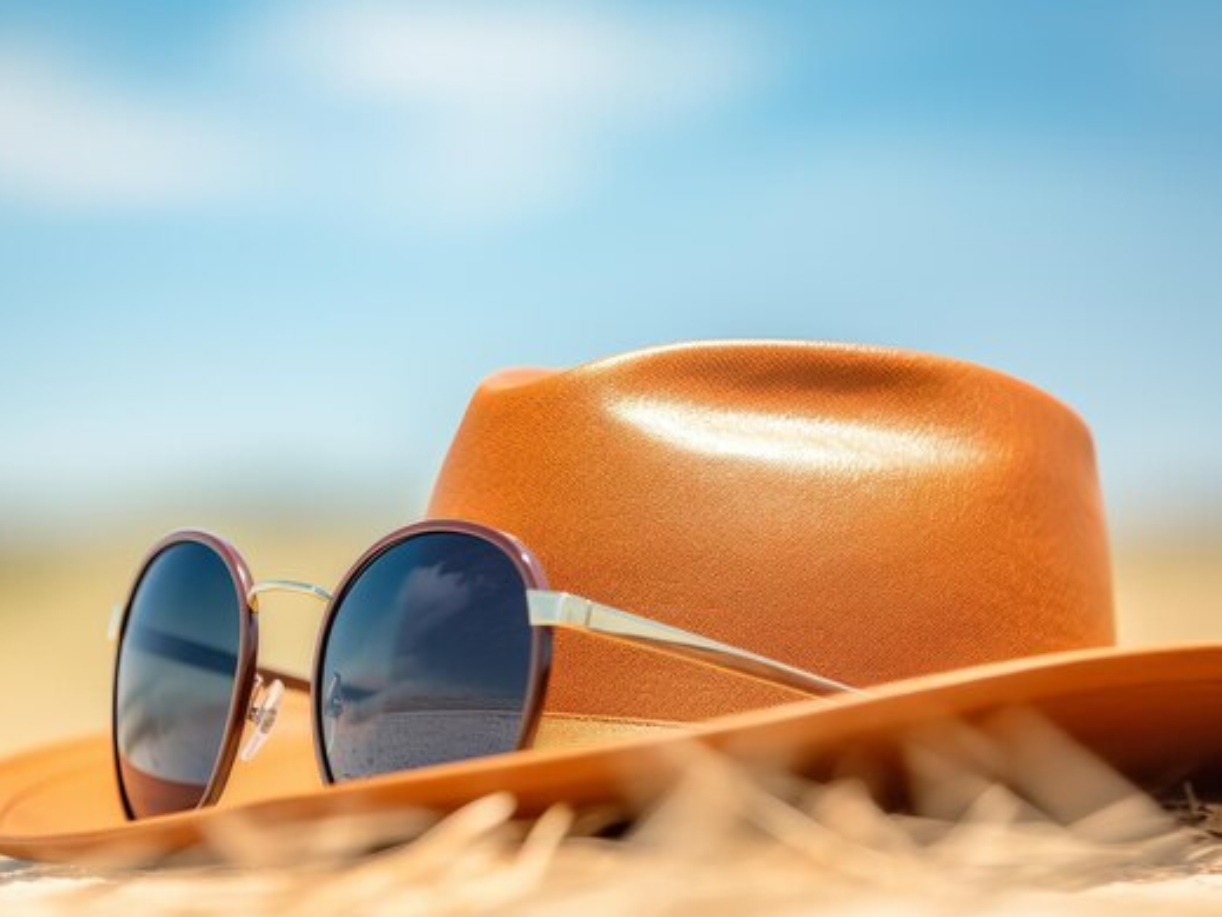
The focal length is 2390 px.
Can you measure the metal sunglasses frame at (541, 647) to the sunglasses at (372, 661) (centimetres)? 5.7 centimetres.
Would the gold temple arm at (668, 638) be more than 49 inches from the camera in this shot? No.
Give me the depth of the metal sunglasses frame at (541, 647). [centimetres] 56.4 centimetres.
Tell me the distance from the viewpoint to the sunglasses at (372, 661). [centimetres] 60.2 centimetres.
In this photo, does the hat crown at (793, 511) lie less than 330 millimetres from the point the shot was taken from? No.
